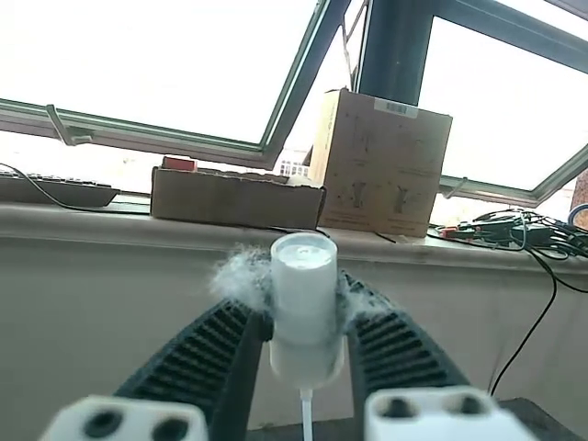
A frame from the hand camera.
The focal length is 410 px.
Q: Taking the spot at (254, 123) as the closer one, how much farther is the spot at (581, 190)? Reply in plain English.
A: I'd say 20.8 cm.
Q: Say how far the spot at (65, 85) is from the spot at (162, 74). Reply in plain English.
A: Roughly 18.1 cm in a straight line.
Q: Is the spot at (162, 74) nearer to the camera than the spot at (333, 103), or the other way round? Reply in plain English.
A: The spot at (333, 103) is nearer the lens.
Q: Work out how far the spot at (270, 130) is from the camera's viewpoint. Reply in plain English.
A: 92.8 cm or so.
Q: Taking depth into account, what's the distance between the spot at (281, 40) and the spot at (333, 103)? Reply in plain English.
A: Roughly 35.0 cm in a straight line.
